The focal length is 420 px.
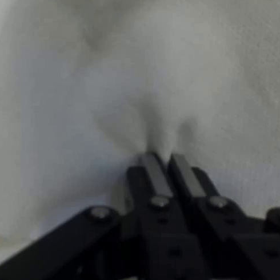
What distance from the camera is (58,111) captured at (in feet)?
0.536

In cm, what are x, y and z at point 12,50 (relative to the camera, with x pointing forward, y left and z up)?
(16.1, 5.1, 3.5)

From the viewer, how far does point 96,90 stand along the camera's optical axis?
161 millimetres

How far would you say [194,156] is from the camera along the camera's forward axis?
0.171 metres

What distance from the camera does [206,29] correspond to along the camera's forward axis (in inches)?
6.32

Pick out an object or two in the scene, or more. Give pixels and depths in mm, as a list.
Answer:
- cloth (211, 80): 165 mm

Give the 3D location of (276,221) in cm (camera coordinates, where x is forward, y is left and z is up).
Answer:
(12.6, -3.9, -2.3)

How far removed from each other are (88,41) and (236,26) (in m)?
0.055

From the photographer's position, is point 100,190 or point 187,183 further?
point 100,190

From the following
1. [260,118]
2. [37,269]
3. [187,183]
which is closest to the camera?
[37,269]

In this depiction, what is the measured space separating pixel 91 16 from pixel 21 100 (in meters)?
0.043

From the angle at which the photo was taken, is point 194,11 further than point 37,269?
Yes

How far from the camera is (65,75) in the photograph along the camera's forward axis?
162mm

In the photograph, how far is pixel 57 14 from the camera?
0.518 ft

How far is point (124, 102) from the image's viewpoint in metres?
0.162

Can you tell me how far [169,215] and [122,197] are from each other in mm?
53

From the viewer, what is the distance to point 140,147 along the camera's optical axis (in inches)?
6.63
